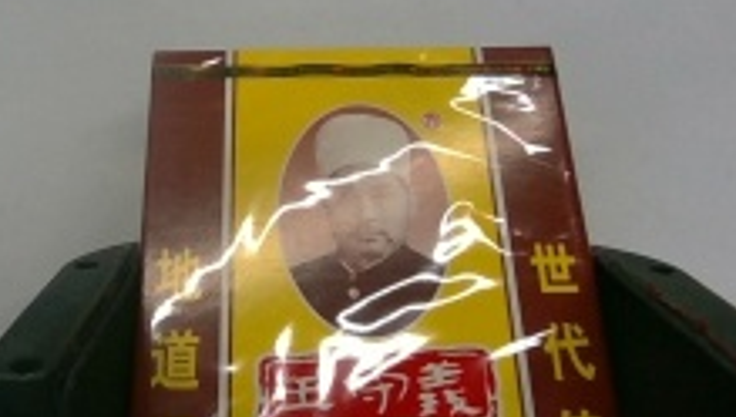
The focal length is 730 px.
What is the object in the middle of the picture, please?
A box wrapped in clear plastic
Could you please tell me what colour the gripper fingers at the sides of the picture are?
The gripper fingers are a very dark, blackish green.
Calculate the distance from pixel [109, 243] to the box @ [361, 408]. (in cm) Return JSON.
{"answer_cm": 6.0}
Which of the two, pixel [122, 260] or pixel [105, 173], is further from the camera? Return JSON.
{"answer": "pixel [105, 173]"}
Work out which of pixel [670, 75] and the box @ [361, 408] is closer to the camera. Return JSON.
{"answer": "box @ [361, 408]"}
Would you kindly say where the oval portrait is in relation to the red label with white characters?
The oval portrait is above the red label with white characters.
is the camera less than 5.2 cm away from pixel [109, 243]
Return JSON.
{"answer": false}
